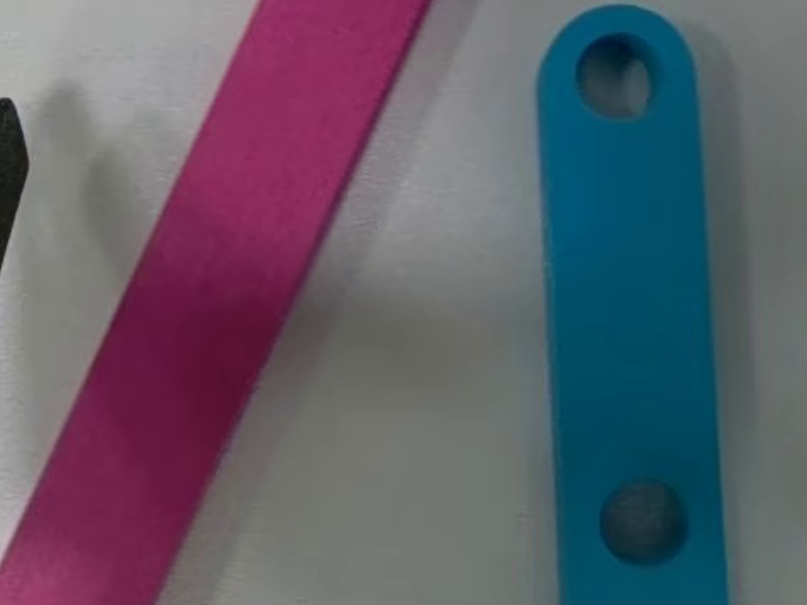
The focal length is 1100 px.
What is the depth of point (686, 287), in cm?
12.5
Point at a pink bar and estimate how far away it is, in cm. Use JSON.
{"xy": [189, 339], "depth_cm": 13.0}
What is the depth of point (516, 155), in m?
0.134
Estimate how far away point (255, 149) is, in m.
0.130
